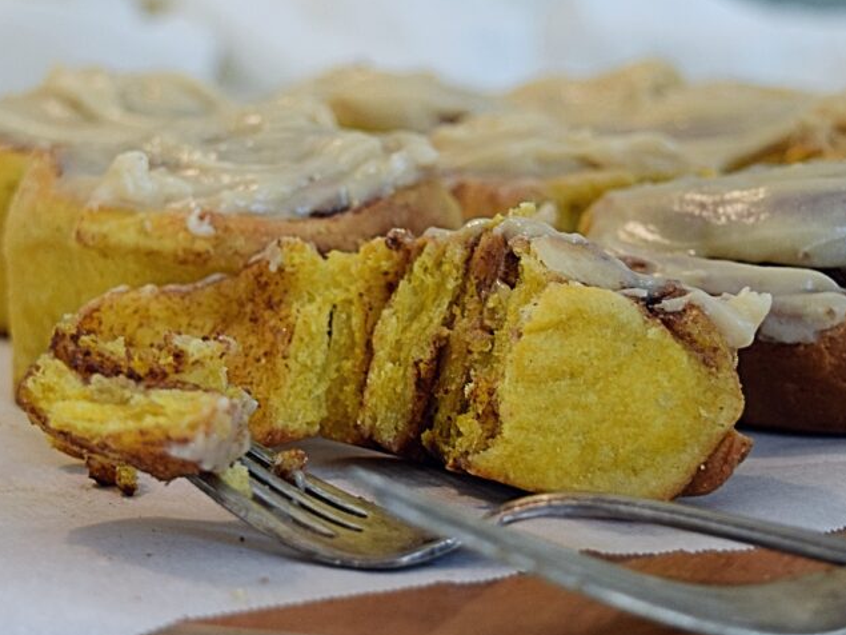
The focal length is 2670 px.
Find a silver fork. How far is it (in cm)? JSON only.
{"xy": [323, 519], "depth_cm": 47.1}
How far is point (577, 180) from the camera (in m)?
0.626
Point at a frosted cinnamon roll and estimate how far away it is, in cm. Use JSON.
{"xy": [205, 206], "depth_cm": 55.8}
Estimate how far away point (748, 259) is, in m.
0.541
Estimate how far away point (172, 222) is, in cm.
55.6
